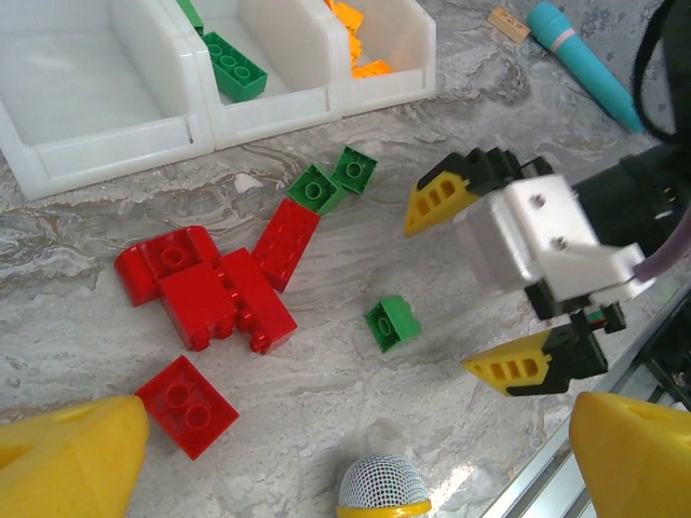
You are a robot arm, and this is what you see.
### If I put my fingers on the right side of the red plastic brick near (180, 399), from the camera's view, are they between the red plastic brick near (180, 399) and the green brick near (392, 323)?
yes

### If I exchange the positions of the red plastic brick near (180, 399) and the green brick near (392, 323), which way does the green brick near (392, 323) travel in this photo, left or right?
left

